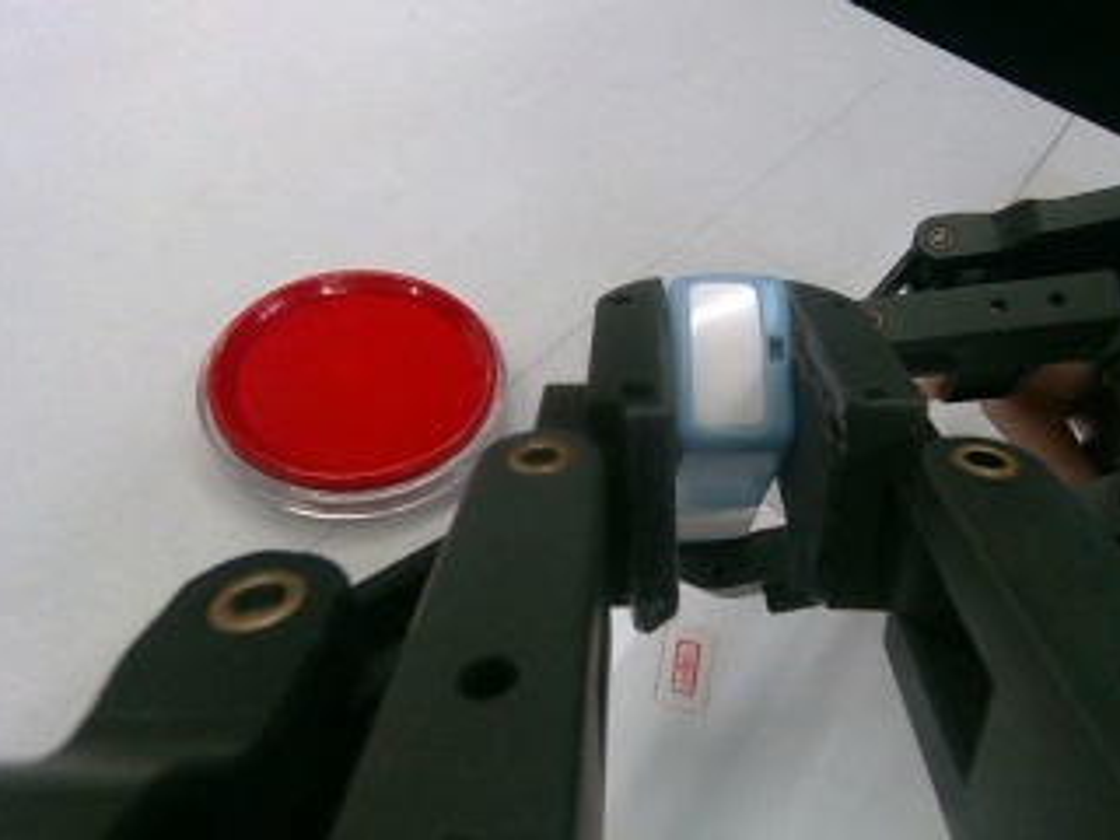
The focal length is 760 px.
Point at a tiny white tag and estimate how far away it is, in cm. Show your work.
Pixel: (687, 656)
Edge pixels: (680, 707), (690, 627)
Span in the image = sqrt((690 - 680)^2 + (707 - 627)^2) = 81 px
Physical span ≈ 2.0 cm
Distance = focal length * physical span / span in the image = 760 * 2.0 / 81 = 18.8 cm
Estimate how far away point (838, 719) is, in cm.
19.4
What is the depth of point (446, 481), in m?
0.205
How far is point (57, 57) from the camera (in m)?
0.276
